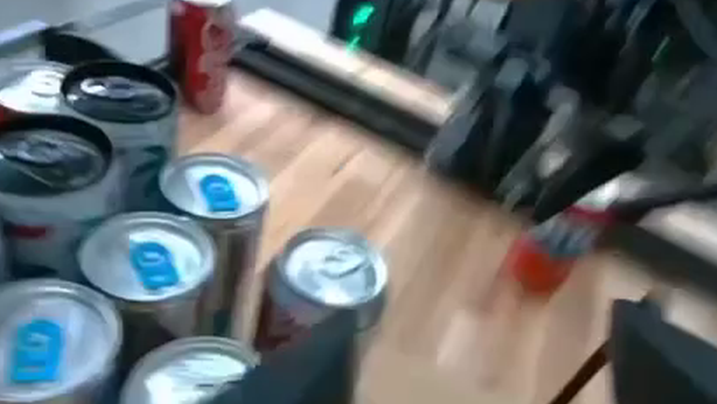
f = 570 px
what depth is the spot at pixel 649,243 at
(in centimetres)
67 centimetres.

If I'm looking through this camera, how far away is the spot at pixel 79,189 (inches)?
10 inches.

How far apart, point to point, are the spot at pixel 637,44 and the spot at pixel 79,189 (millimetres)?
309 millimetres.

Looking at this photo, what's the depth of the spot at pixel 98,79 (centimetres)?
30 centimetres.

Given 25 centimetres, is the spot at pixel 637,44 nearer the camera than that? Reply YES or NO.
NO.

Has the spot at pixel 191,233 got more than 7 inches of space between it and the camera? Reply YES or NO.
YES.

